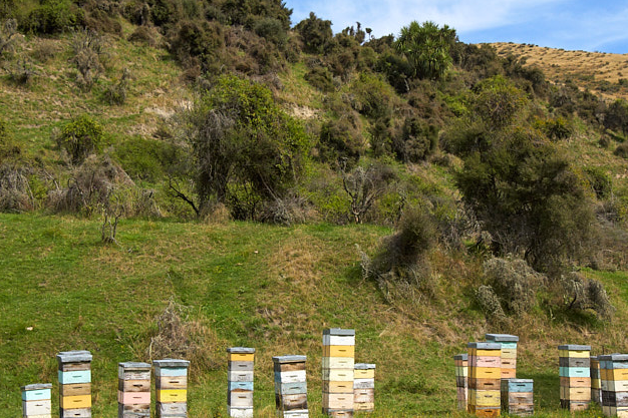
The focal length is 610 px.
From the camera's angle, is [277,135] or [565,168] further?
[277,135]

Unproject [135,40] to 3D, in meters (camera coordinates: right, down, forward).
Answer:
(-15.13, -14.34, 52.53)

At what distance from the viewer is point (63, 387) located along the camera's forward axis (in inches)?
419

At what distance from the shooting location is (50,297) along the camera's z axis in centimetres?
1995

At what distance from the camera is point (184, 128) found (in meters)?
30.3

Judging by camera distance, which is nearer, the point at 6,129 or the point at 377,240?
the point at 377,240

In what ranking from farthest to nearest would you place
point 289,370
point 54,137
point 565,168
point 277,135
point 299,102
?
1. point 299,102
2. point 54,137
3. point 277,135
4. point 565,168
5. point 289,370

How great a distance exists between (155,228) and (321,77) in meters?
34.6

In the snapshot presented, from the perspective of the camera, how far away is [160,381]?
36.5 feet

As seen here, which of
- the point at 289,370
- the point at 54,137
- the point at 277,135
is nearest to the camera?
the point at 289,370

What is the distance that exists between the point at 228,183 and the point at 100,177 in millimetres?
6120

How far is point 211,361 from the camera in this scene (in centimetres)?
1805

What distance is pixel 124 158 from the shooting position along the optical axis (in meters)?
36.7

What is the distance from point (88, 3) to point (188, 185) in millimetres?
28506

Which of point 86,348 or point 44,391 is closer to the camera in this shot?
point 44,391

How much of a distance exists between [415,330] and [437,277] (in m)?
3.04

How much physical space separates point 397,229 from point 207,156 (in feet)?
34.5

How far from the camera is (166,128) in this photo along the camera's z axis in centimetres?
4192

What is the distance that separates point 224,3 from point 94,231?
46005mm

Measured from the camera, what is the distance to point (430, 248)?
23.7m

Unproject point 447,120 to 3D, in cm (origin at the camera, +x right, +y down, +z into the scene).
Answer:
(1239, -816, 5618)

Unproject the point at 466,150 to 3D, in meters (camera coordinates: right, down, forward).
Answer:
(7.33, -2.79, 29.09)

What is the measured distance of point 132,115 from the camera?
43.0m
